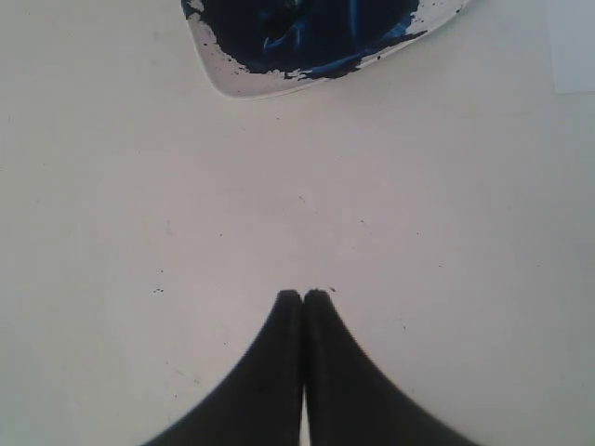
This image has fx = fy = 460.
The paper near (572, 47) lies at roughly 355 millimeters from the camera.
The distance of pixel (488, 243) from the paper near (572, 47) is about 165 millimeters.
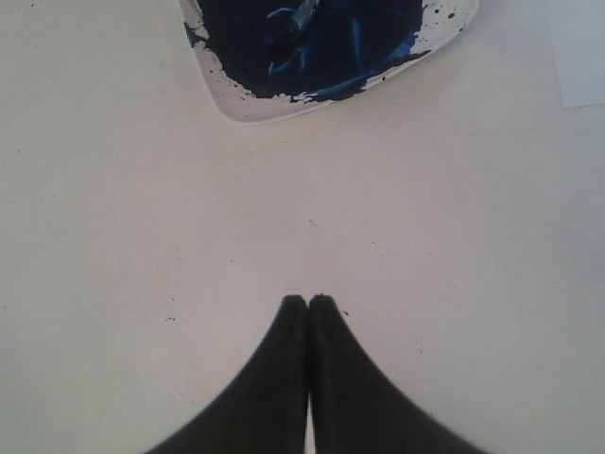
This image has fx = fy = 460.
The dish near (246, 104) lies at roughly 406 millimeters from the camera.
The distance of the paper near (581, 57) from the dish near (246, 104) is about 267 millimeters.
